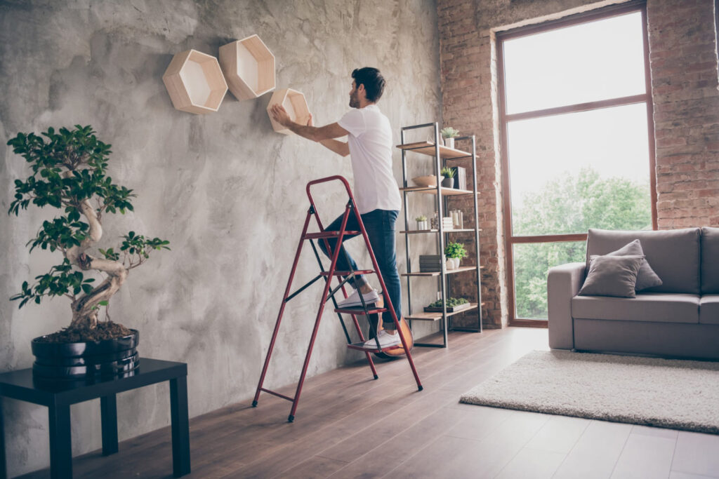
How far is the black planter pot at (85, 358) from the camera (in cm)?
185.3
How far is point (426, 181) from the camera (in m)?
4.551
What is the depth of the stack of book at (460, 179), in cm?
512.9
